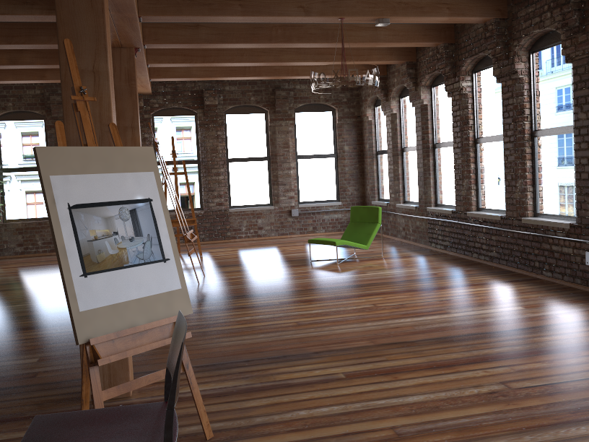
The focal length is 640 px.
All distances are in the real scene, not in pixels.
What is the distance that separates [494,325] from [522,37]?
3726 millimetres

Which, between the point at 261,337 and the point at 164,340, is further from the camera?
the point at 261,337

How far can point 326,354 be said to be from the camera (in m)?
4.83

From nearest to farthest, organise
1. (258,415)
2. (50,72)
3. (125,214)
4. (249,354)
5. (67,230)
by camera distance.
(67,230) → (125,214) → (258,415) → (249,354) → (50,72)

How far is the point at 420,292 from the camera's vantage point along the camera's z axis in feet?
23.0

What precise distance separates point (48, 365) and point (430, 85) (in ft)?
25.0

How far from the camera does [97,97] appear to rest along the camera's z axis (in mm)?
3994

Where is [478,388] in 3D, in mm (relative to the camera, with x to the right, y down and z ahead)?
(1131, 1029, 3906)

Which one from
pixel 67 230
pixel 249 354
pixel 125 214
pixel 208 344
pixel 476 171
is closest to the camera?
pixel 67 230

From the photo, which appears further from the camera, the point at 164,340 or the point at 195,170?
the point at 195,170

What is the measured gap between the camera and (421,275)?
805 centimetres

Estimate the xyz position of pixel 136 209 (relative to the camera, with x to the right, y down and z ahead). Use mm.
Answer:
(-831, -64, 3406)

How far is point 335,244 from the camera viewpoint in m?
9.30

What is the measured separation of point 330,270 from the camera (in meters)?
8.87

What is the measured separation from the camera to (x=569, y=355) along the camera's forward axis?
4.45 meters

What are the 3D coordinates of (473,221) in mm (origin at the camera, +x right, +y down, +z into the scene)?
(2542, 5, 8975)

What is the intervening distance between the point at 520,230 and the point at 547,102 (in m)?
1.57

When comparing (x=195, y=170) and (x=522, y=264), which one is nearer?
(x=522, y=264)

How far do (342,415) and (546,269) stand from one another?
14.9ft

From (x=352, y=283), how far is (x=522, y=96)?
3072 mm

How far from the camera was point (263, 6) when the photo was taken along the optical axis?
23.2 ft

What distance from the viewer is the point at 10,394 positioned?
4.36 metres

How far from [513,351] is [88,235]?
3.12m
